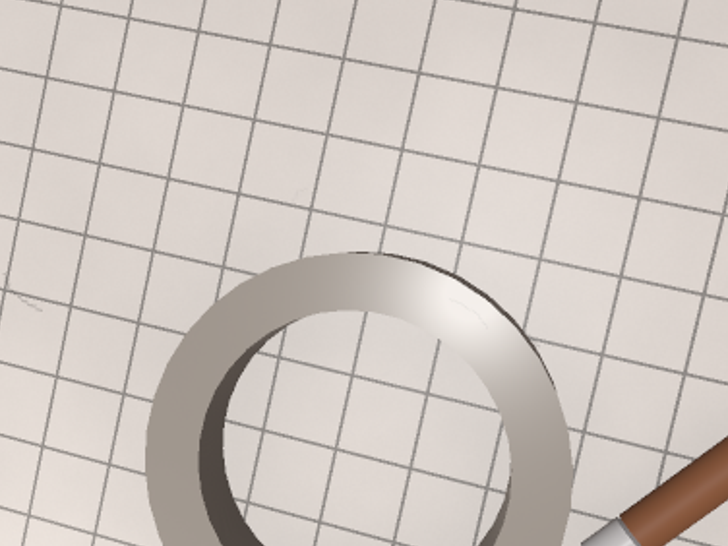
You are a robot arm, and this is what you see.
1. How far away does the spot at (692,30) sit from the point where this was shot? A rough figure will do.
27 cm
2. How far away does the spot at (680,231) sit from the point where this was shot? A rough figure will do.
27 cm
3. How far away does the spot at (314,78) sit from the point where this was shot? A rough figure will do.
28 cm
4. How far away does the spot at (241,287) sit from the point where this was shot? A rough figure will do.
26 cm
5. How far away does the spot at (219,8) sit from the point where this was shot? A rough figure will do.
29 cm
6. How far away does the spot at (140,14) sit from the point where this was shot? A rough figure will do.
29 cm
